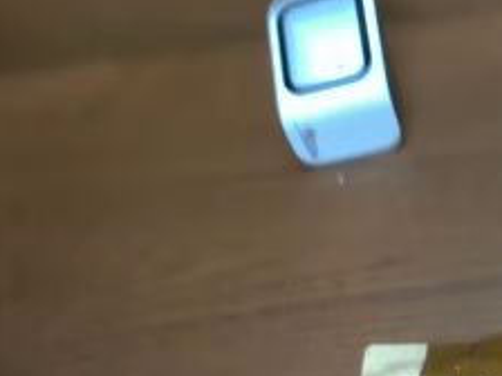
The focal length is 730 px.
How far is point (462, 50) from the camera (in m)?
0.619
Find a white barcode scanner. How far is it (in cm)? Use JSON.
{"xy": [326, 48], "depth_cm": 56.3}
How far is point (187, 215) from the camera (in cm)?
62.4
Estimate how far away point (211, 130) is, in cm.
67.0
